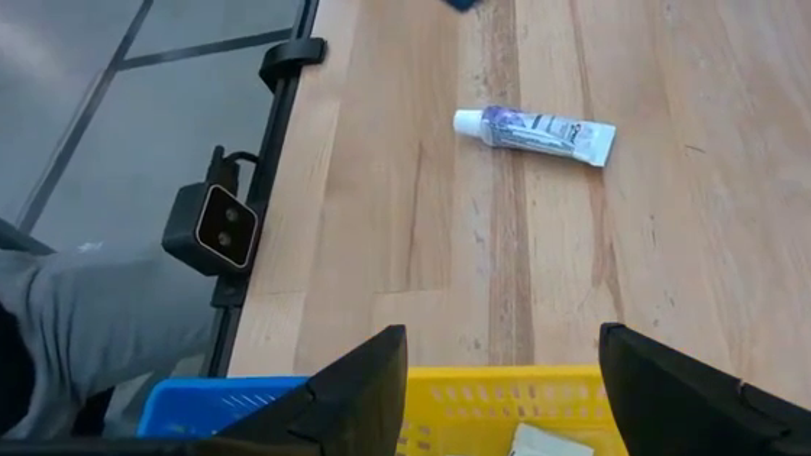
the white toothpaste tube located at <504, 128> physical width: 2.3 cm
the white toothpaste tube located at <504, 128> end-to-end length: 10.2 cm
